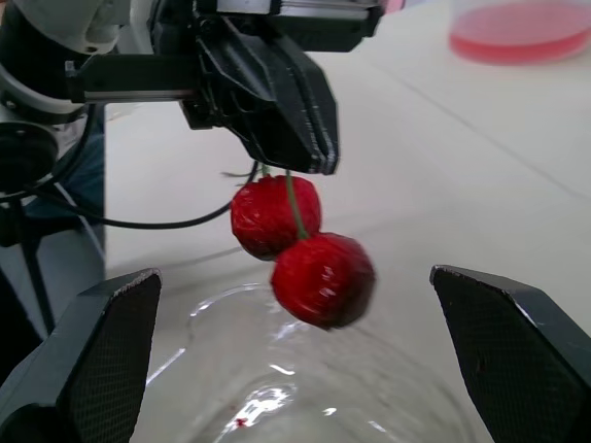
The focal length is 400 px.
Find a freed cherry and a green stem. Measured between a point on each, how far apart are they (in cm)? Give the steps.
Freed cherry: at (324, 277), depth ~ 10.3 cm
Green stem: at (289, 191), depth ~ 12.5 cm
Difference in the image plane ~ 2.6 cm
Depth difference = 12.5 - 10.3 = 2.2 cm
Total distance = sqrt(difference in the image plane**2 + depth difference**2) = sqrt(2.6**2 + 2.2**2) = 3.4 cm
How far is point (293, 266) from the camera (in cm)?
10.7
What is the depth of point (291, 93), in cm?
10.2
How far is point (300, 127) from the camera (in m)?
0.10
